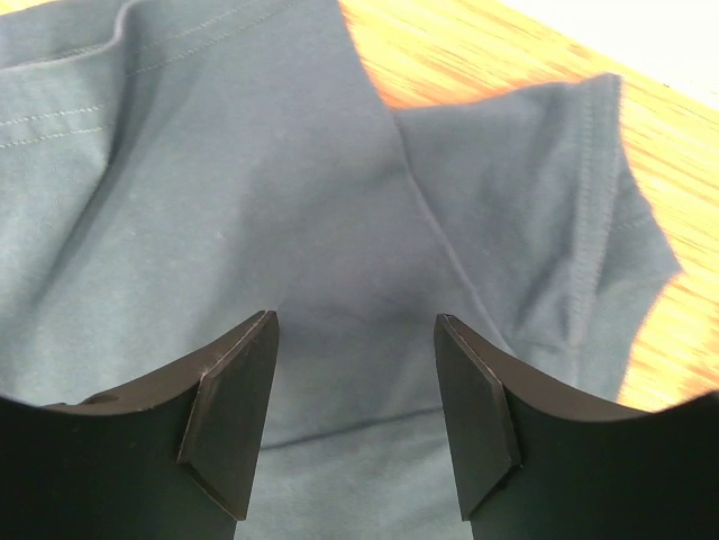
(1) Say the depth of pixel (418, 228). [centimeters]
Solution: Maybe 16 cm.
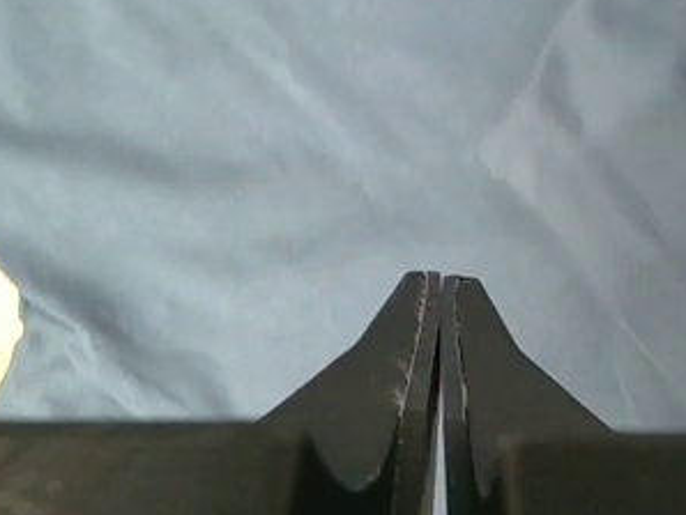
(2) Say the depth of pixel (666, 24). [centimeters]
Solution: Maybe 19 cm.
